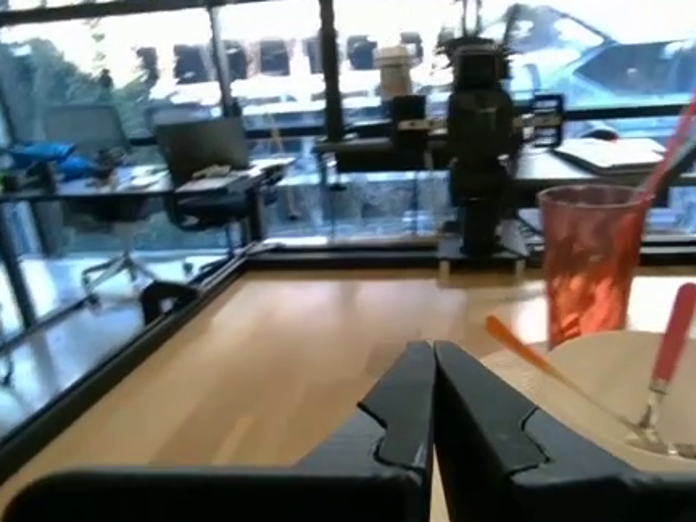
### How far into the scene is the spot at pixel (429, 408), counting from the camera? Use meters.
Roughly 0.072 m from the viewpoint.

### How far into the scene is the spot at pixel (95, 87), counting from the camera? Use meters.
Roughly 3.439 m from the viewpoint.

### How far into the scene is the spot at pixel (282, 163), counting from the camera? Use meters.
Roughly 2.408 m from the viewpoint.

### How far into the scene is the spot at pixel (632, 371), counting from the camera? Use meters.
Roughly 0.337 m from the viewpoint.

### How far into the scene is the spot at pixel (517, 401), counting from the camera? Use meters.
Roughly 0.073 m from the viewpoint.

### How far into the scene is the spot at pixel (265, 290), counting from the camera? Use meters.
Roughly 0.737 m from the viewpoint.

